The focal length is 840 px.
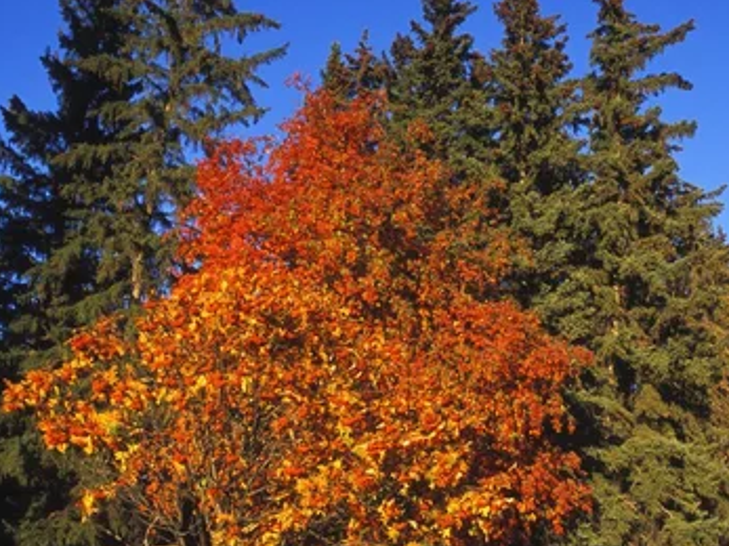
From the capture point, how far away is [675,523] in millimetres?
21570

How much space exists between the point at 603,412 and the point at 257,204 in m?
11.2

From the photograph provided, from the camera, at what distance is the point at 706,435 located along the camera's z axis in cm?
2485

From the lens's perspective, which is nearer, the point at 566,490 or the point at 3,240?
the point at 566,490

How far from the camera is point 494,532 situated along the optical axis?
1580 cm

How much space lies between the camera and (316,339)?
36.5ft

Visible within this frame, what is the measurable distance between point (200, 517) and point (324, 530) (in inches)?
66.6

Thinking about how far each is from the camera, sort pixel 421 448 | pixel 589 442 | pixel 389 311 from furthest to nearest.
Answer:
pixel 589 442, pixel 389 311, pixel 421 448

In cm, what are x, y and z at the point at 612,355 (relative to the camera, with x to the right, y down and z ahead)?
(731, 244, 2410)

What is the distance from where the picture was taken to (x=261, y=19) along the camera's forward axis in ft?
80.7

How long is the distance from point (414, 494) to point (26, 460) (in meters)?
14.3

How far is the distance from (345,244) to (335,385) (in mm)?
7242

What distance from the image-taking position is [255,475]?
10859mm

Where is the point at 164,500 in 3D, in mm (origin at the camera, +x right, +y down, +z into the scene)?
(-2681, 3094, 11621)

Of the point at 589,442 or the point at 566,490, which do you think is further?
the point at 589,442

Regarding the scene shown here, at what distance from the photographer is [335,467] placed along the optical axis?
9497 mm

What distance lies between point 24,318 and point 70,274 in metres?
1.76

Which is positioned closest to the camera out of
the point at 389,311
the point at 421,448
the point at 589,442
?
the point at 421,448

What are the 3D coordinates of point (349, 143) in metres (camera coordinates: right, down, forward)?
(-0.34, -3.27, 21.62)

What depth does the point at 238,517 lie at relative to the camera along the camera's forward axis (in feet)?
35.1

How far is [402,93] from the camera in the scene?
29867 mm

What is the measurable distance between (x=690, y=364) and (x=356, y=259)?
1151 cm

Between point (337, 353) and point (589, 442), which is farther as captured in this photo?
point (589, 442)
